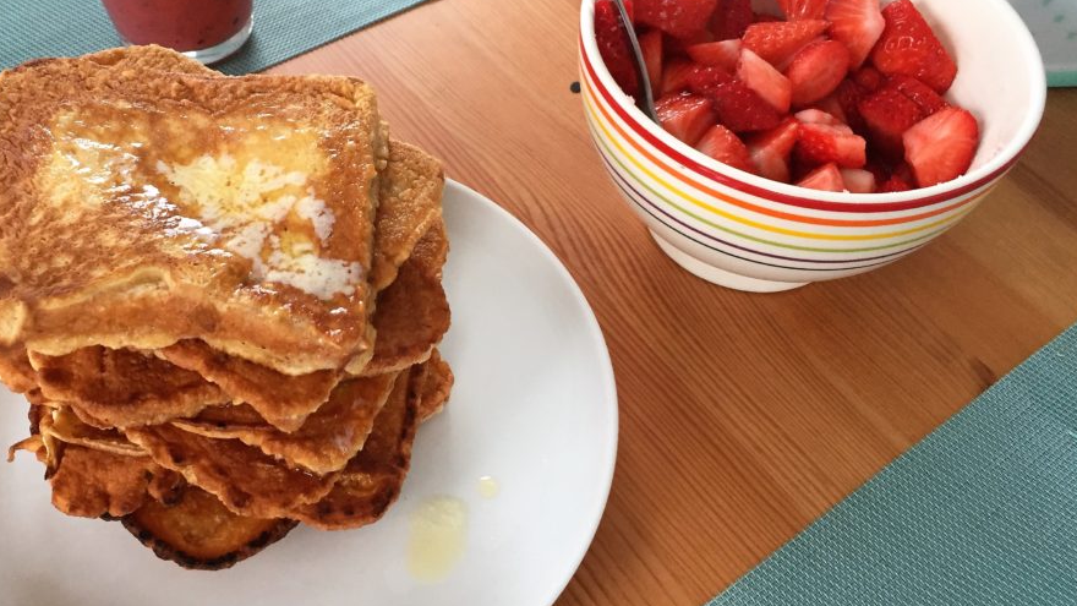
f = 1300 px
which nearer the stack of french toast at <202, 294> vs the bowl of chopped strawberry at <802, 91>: stack of french toast
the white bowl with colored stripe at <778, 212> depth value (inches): 14.7
